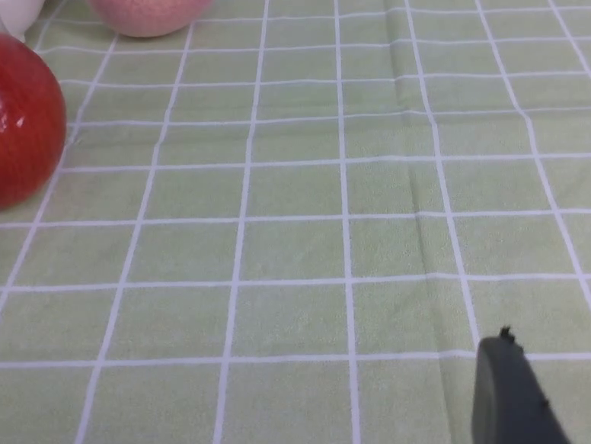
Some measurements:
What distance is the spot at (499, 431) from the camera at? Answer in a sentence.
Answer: The camera sees the spot at (499, 431) at a depth of 3.3 inches.
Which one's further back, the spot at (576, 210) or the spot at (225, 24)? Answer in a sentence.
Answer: Of the spot at (576, 210) and the spot at (225, 24), the one farther from the camera is the spot at (225, 24).
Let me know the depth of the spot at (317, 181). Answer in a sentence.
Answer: From the look of it, the spot at (317, 181) is 13.2 inches from the camera.
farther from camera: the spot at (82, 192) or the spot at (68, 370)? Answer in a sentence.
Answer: Depth comparison of the spot at (82, 192) and the spot at (68, 370): the farther is the spot at (82, 192).
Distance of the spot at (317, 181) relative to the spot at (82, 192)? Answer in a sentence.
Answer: The vector from the spot at (82, 192) to the spot at (317, 181) has a length of 4.5 inches.
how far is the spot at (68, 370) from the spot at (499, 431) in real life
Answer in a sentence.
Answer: The real-world distance between the spot at (499, 431) and the spot at (68, 370) is approximately 8.3 inches.
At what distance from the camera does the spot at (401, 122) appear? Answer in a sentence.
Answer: The camera sees the spot at (401, 122) at a depth of 14.4 inches.
